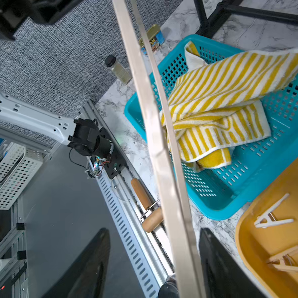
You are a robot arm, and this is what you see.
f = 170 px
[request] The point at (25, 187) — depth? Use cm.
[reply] Approx. 79.2 cm.
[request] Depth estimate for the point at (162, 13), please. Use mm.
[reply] Approx. 714 mm.
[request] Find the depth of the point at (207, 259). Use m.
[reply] Approx. 0.080 m.
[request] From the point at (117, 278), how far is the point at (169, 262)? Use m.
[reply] Approx. 0.145 m.
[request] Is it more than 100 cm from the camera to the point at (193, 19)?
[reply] No.
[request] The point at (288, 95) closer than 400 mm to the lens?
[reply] Yes.
